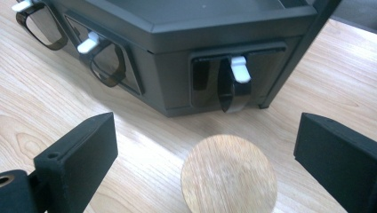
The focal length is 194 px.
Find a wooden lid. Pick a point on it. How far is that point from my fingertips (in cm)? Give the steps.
Where the fingertips would meet: at (203, 117), depth ≈ 11.2 cm
Wooden lid: at (229, 174), depth ≈ 13.5 cm
Forward = object depth − fingertip depth = 13.5 − 11.2 = 2.3 cm
Right of the fingertips ≈ 2.0 cm
Down from the fingertips ≈ 4.1 cm
Distance = √(forward² + right² + down²) = √(2.3² + 2.0² + 4.1²) = 5.1 cm
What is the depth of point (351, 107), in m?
0.262
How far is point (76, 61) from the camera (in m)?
0.307
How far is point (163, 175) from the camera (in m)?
0.215
